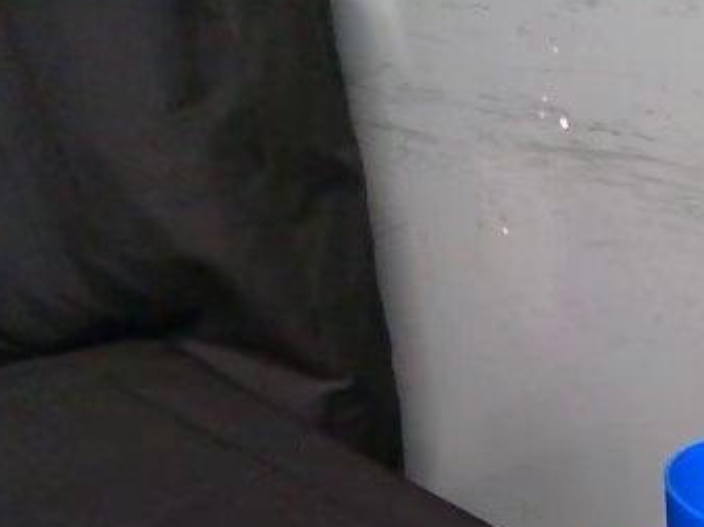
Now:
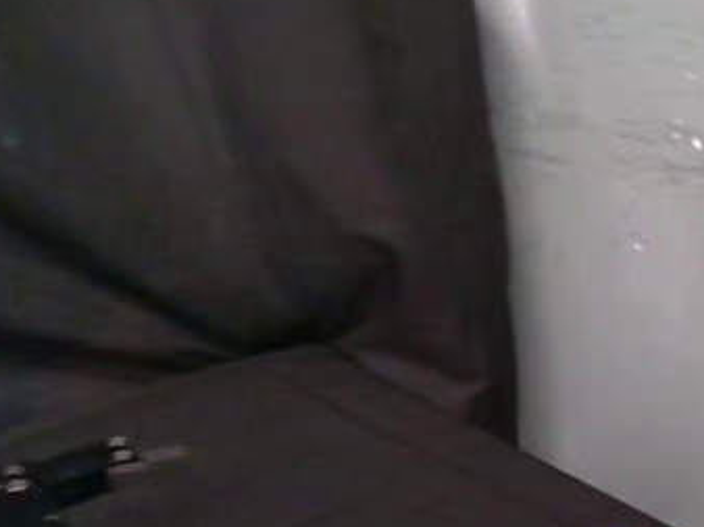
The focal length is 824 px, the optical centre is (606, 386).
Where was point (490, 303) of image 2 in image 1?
[345, 290]
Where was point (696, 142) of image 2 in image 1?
[563, 121]
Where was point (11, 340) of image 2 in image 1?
out of view
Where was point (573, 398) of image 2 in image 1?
[444, 390]
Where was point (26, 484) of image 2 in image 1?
out of view
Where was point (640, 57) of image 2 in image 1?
[504, 28]
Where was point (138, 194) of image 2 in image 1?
out of view
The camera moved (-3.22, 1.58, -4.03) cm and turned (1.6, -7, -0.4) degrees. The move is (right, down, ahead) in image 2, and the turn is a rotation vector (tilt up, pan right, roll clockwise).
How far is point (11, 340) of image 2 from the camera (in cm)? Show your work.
Same point in image 1: out of view, so can't triangulate
Depth ≈ 67.2 cm
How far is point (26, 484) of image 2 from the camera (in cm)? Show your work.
Same point in image 1: out of view, so can't triangulate
Depth ≈ 35.9 cm
